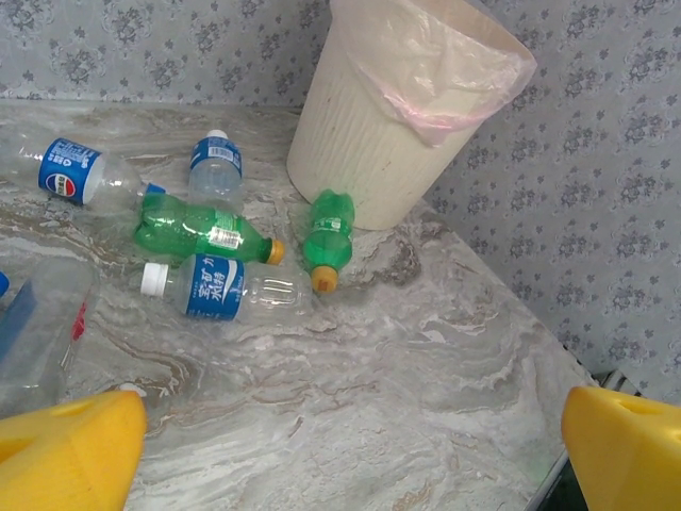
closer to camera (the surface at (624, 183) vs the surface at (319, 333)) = the surface at (319, 333)
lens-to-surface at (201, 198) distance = 18.7 inches
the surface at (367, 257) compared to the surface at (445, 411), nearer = the surface at (445, 411)
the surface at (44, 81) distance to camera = 21.4 inches
